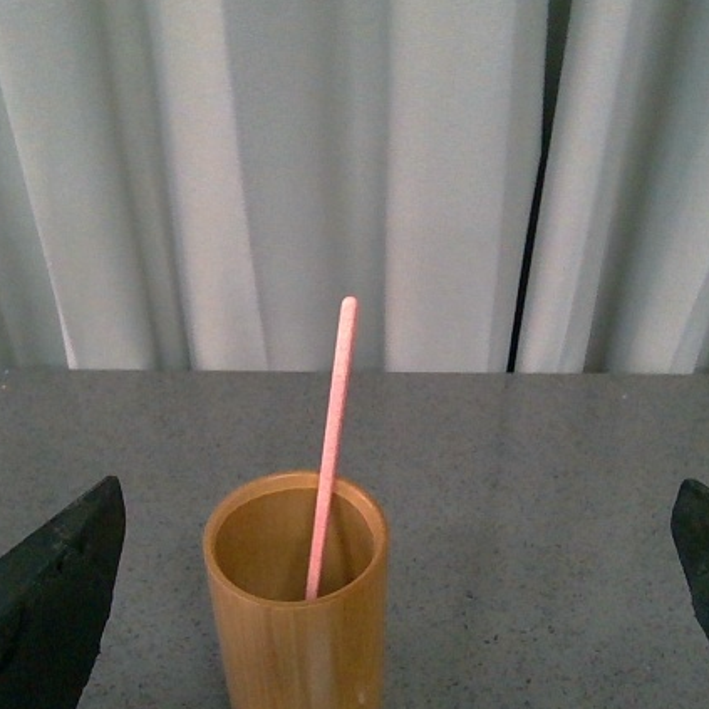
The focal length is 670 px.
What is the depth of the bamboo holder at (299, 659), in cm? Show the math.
Actual size ≈ 7.5 cm
Edges: (213, 605), (384, 605)
Size in pixels = 384 - 213 = 171 px
Distance from the camera = focal length · actual size / size in pixels = 670 · 7.5 / 171 = 29.4 cm
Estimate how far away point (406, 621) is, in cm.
40.6
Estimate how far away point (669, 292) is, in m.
0.625
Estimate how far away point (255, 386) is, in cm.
65.6
